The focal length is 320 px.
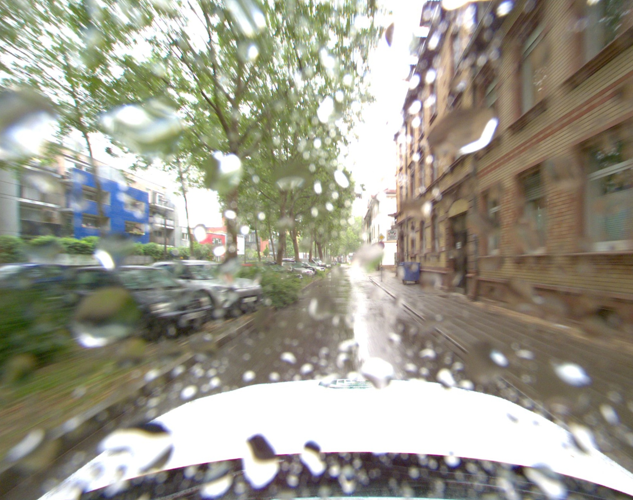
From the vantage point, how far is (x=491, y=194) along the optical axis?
972 cm

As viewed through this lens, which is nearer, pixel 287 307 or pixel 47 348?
pixel 47 348

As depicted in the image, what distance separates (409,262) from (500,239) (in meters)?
9.38

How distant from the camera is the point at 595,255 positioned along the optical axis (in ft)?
17.0

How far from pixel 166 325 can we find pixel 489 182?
9445 mm

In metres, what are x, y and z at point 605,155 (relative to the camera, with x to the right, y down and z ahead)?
(5.47, -1.76, 5.64)

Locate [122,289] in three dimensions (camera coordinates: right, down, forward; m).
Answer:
(-3.81, 0.78, 6.63)

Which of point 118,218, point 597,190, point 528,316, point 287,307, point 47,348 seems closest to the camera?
point 47,348

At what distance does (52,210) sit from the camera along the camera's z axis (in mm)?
31396

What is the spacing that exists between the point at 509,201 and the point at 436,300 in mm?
3932

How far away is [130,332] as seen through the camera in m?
6.44

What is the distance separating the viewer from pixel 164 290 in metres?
6.69

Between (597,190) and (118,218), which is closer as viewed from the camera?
(597,190)

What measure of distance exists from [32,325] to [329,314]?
607 cm

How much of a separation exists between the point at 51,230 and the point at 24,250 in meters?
6.54

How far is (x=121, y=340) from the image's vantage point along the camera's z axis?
21.1 ft

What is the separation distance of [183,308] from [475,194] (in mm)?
9355

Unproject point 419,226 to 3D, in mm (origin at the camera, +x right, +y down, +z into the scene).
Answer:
(6215, -1373, 18448)

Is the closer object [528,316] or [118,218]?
[528,316]

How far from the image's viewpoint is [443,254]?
13927 millimetres

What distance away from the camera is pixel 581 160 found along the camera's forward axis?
5758mm

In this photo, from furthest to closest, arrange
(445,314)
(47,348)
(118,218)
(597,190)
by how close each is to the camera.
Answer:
(118,218) > (445,314) > (597,190) > (47,348)

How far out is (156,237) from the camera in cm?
4551
